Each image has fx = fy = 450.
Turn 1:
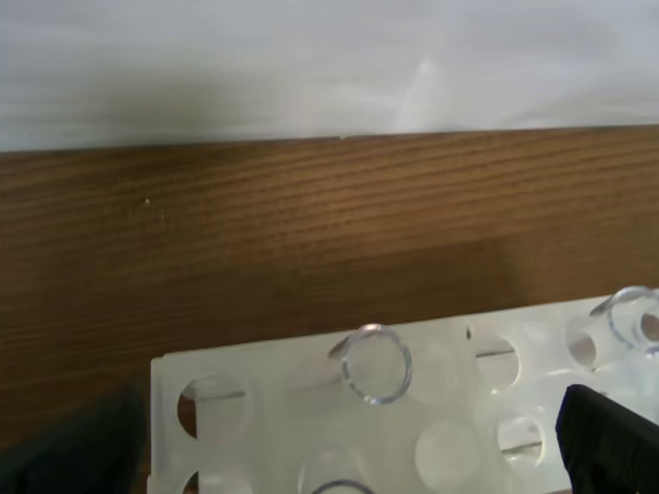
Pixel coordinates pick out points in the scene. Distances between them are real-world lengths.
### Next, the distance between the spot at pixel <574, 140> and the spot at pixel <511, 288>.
13.0 cm.

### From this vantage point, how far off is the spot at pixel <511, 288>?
24.5 cm.

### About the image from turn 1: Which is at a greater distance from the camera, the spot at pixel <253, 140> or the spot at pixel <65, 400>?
The spot at pixel <253, 140>.

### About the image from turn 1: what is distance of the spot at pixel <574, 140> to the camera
29.9 cm.

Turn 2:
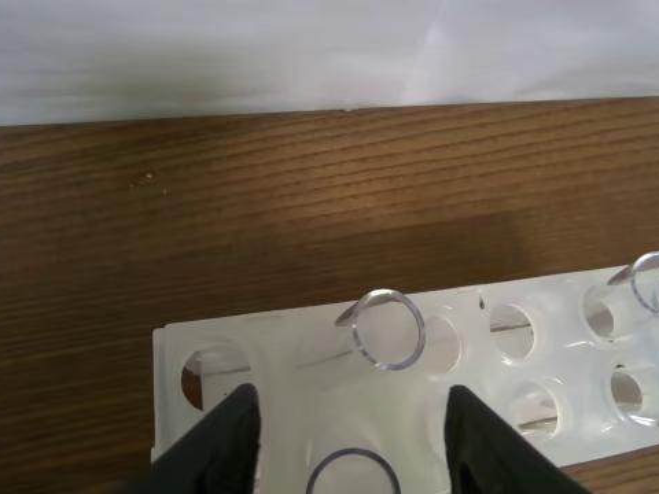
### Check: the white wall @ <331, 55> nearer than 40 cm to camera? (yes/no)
Yes.

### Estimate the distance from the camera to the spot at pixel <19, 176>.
22.8 cm.

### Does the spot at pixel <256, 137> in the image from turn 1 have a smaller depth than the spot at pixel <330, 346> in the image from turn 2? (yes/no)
No.

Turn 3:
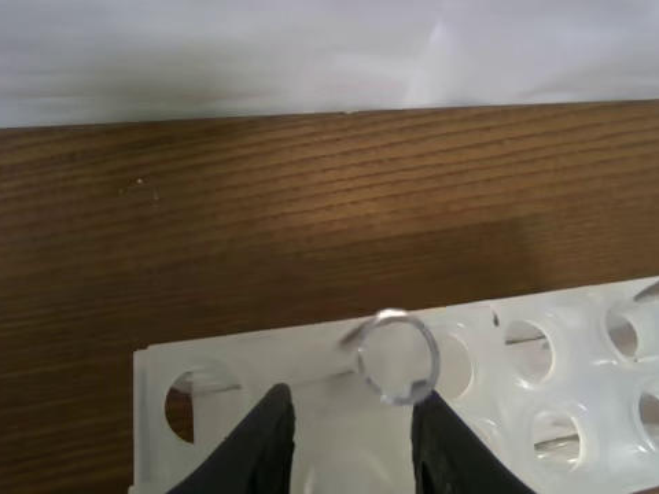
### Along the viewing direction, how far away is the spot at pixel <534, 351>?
11.8 cm.

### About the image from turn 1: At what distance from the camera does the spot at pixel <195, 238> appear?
23.5 cm.

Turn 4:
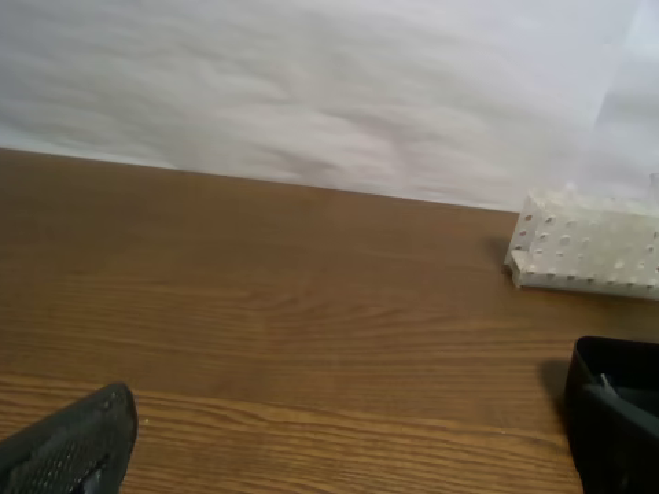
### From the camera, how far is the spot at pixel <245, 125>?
60.8 cm.

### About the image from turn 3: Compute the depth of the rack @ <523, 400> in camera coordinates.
10.9 cm.

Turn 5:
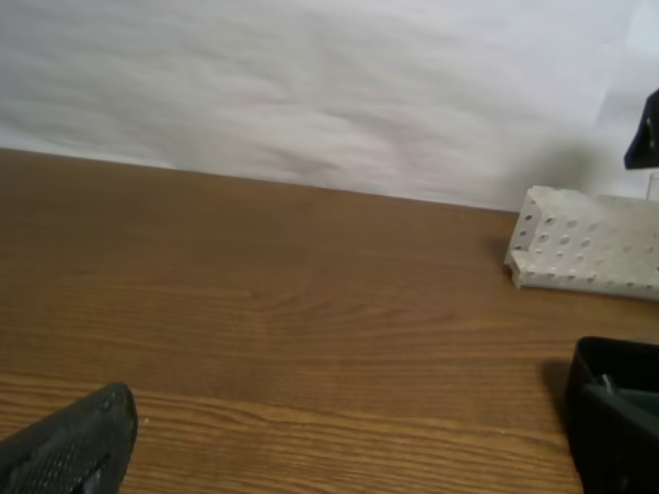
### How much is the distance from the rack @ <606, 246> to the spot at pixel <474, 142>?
22.1 cm.

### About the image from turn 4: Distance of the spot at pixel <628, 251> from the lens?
44.1 cm.

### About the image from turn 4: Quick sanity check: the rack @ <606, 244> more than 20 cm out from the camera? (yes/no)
Yes.

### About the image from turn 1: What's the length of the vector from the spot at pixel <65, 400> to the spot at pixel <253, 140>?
16.1 cm.

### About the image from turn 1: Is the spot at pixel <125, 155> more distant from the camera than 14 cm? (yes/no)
Yes.

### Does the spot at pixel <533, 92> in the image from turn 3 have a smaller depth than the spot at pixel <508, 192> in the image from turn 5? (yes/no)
Yes.

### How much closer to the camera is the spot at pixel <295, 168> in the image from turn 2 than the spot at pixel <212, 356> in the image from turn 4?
9.9 cm.

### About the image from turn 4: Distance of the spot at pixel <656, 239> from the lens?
43.1 cm.

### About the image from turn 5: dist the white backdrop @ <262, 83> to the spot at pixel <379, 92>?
15.1 cm.

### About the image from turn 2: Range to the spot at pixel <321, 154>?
25.0 cm.

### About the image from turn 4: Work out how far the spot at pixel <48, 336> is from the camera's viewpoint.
34.6 cm.

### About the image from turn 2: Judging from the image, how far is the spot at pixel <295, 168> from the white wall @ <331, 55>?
6.0 cm.

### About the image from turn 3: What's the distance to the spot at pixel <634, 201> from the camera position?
25.7 cm.

